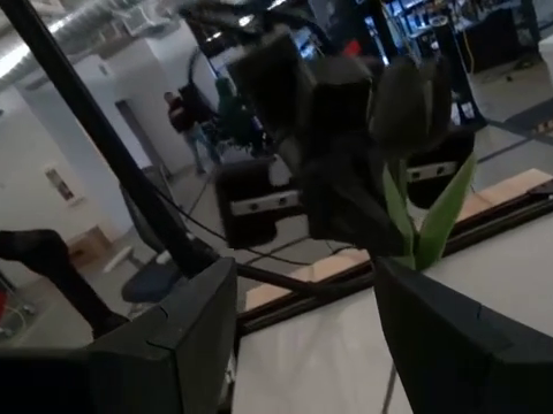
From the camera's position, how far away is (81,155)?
5144 millimetres

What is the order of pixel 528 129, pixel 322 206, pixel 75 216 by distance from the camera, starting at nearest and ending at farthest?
pixel 322 206 < pixel 528 129 < pixel 75 216

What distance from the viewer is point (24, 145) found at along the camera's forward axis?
4885 millimetres

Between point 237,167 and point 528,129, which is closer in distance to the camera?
point 237,167

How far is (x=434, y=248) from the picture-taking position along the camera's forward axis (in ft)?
0.670

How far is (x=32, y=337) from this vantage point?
152.86 inches

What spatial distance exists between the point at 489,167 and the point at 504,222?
221.1 cm

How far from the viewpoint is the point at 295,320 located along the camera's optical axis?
793 mm

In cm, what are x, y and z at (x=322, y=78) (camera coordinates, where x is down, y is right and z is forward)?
(-8.8, 3.1, 25.7)

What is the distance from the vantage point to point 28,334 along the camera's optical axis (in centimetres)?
406.0

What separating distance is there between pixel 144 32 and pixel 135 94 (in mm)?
813

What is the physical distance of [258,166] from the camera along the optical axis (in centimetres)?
26.1

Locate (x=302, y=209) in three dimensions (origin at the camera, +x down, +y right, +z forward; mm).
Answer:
(2, 19, 272)

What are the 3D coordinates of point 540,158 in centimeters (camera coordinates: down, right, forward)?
(-32.0, 172.8, 244.2)

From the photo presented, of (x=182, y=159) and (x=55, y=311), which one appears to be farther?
(x=182, y=159)

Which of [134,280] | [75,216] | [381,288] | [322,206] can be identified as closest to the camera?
[381,288]

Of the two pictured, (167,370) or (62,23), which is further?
(62,23)

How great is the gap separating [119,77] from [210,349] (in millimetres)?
5635

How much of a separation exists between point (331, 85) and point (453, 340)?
21.4 centimetres

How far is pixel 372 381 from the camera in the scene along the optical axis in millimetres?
578

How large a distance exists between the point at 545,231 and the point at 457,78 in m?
3.198

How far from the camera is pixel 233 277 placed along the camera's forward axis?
0.097 m

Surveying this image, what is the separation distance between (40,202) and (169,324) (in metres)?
5.905
